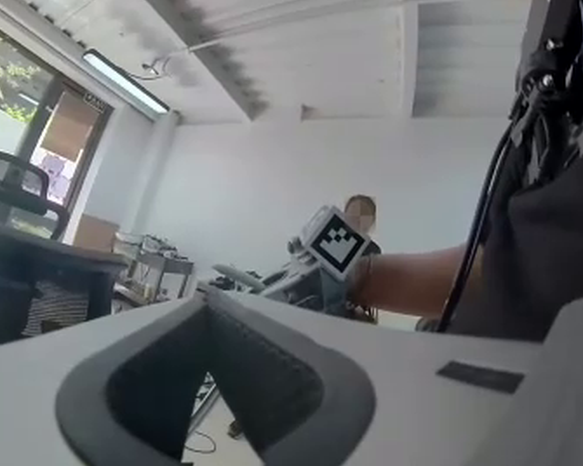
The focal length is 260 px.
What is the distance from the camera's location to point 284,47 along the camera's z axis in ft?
8.807

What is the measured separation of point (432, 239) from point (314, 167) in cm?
189.3

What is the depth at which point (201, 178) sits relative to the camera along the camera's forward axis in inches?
171.97

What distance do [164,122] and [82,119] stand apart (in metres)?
1.672

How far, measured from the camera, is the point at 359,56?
8.960 feet

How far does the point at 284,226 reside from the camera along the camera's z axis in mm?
3936

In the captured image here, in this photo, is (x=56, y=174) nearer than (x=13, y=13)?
No

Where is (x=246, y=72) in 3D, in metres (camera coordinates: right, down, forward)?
(-0.550, -2.270, 3.216)

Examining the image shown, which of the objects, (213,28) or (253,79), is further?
(253,79)

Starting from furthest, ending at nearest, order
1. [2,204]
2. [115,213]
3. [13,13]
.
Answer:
[115,213], [13,13], [2,204]

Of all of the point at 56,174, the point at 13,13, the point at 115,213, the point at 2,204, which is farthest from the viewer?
the point at 115,213

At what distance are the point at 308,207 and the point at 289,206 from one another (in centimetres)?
28.5

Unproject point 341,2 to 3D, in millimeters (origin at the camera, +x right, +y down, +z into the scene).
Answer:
(645, -2132, 1963)

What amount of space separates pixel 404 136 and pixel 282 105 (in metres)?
1.958

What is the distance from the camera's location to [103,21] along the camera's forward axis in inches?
82.26

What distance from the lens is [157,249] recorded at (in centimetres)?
355.2

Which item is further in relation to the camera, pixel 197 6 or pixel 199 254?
pixel 199 254

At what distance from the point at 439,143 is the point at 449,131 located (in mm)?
261

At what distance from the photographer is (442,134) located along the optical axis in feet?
11.749

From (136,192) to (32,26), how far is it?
3.460 m

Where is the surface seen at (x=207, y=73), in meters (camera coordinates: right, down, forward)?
(-1.051, -2.138, 2.953)

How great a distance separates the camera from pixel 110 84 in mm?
3257

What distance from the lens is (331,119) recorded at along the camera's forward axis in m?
3.971
